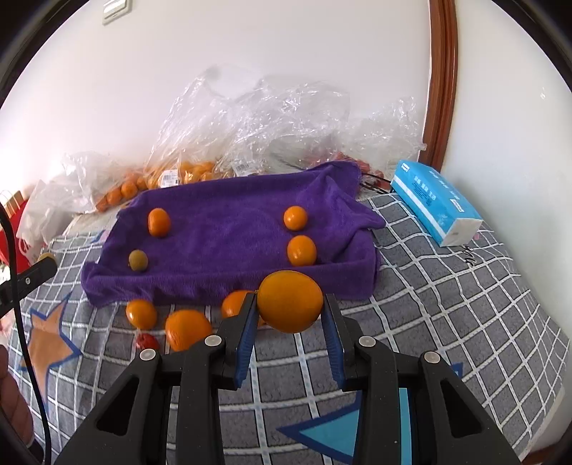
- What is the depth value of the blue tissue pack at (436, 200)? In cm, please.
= 25.3
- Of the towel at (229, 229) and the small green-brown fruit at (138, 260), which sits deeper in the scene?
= towel
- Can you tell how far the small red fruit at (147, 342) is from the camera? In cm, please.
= 15.6
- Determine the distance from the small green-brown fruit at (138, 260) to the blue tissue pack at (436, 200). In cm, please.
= 40.0
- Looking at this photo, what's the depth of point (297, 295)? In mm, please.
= 102
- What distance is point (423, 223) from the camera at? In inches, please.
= 11.3
